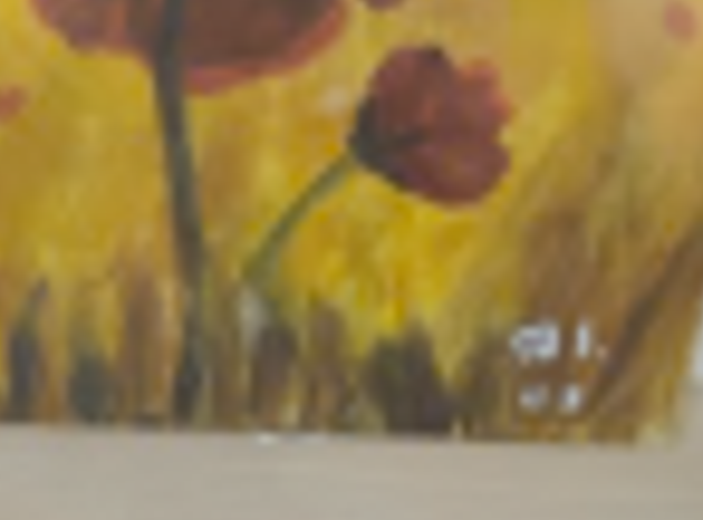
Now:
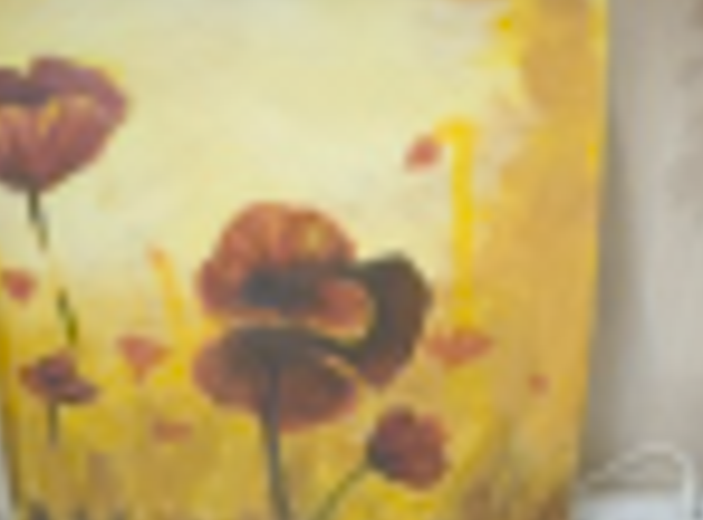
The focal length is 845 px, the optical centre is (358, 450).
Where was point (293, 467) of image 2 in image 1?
[213, 160]
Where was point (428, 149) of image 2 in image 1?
out of view
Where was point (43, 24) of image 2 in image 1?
out of view
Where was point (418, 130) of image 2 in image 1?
out of view
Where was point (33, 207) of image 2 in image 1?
out of view
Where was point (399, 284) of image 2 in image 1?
out of view
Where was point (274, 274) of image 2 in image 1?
out of view
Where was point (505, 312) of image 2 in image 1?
out of view
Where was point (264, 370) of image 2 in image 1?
out of view
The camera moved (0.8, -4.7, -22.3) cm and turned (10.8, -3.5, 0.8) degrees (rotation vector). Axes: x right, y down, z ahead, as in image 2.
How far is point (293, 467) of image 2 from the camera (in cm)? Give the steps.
Same point in image 1: (213, 160)
Lens distortion: too large to triangulate
Depth ≈ 47.0 cm
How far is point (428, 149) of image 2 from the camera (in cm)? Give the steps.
Same point in image 1: out of view, so can't triangulate
Depth ≈ 38.9 cm
